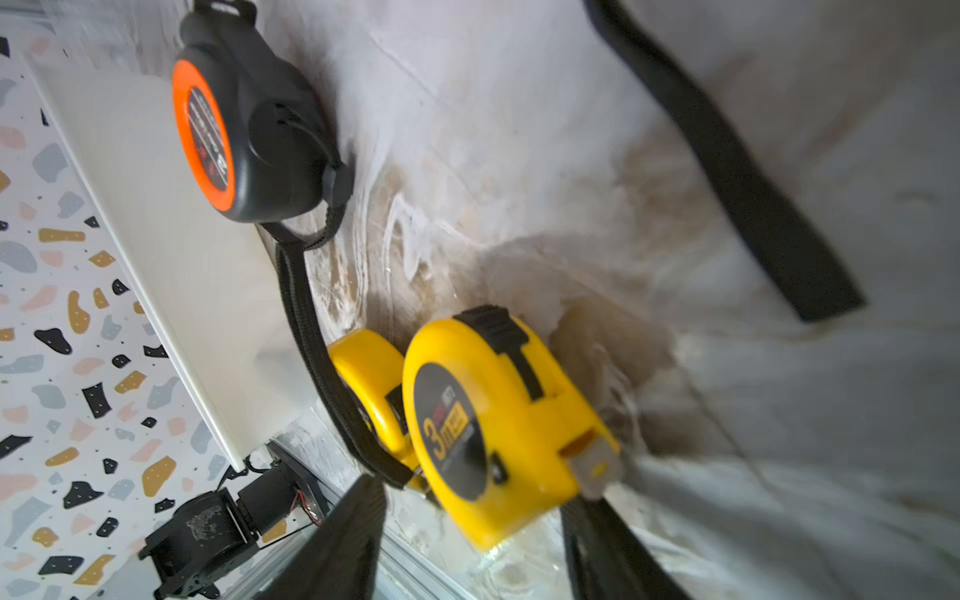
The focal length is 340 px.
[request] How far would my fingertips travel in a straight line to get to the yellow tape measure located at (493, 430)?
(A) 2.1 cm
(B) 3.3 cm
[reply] (B)
